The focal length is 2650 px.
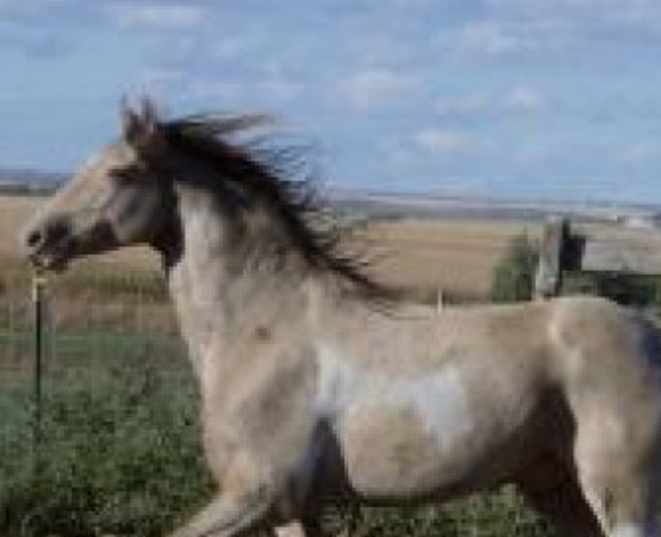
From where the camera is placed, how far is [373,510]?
48.8ft

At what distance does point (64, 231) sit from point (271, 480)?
1419 mm

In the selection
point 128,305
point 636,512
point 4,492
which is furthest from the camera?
point 128,305

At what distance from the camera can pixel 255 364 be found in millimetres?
9871

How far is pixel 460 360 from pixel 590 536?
112 cm

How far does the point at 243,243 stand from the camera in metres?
10.2

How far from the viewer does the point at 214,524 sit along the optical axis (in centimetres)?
956

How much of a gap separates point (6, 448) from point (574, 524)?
630 centimetres

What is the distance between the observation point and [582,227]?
15047 mm

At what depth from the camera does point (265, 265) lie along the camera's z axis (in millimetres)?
10122

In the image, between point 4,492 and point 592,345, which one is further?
point 4,492

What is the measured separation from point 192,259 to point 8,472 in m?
5.90

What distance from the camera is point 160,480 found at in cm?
1563

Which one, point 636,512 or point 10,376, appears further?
point 10,376

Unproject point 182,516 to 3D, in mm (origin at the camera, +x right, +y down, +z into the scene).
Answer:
(-865, 1445, 15463)

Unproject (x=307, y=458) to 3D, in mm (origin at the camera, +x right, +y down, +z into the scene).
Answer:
(-84, 693, 9659)

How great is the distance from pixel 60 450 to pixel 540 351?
261 inches

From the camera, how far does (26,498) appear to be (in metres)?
15.7

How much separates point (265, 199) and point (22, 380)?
8462 mm

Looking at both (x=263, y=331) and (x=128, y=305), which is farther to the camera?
(x=128, y=305)

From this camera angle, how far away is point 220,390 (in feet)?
32.5

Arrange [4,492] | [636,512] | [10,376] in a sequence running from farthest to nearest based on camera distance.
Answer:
[10,376] → [4,492] → [636,512]

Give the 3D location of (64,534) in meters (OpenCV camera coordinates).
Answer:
(-1.57, 1.57, 15.70)
